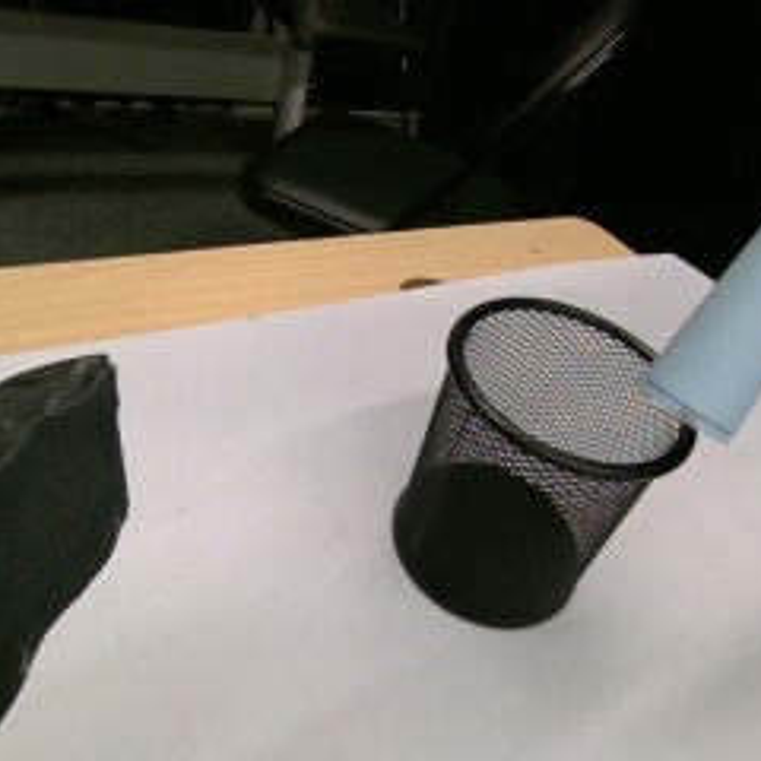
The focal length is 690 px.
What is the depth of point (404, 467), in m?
0.32
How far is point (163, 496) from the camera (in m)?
0.28
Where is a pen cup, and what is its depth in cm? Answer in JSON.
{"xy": [521, 531], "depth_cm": 23.4}
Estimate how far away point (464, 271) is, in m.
0.52
